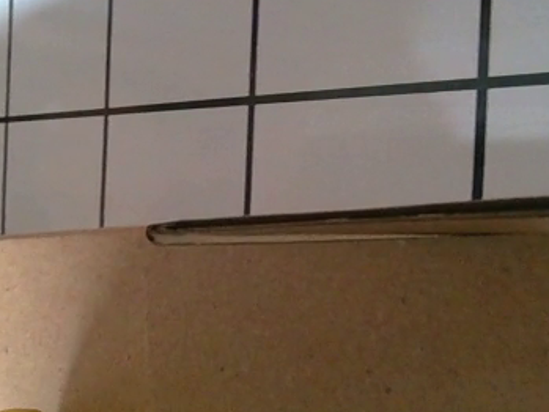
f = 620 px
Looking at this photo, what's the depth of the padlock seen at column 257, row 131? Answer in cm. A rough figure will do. I don't see a padlock.
Point to the paper box. column 350, row 376
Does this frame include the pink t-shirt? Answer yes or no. No
What is the distance between the point at column 254, row 140 and the point at column 316, row 96, measured point to point? Answer in cm. A rough figure will do. The distance is about 4 cm.
The point at column 228, row 349 — depth? Answer in cm. A rough figure will do. I'd estimate 7 cm.
